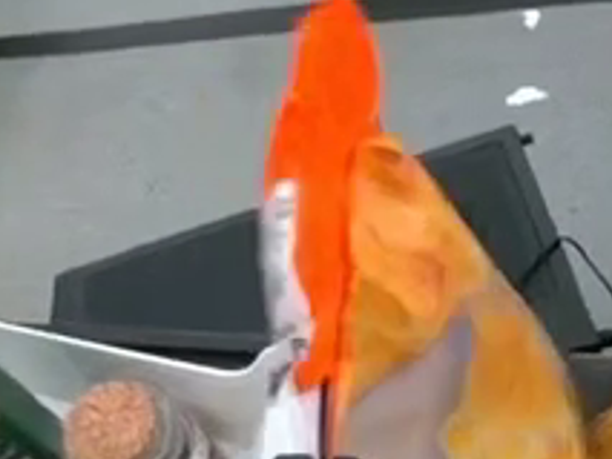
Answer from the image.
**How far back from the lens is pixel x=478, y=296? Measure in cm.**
The depth is 12.5 centimetres.

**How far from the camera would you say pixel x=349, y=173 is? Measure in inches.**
That's 4.4 inches.

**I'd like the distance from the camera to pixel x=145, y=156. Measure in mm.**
Maybe 1718 millimetres.

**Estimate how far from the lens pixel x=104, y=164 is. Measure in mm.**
Roughly 1740 millimetres.

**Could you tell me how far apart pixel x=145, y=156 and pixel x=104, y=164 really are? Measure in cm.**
About 8.4 centimetres apart.

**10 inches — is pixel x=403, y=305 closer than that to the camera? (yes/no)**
Yes

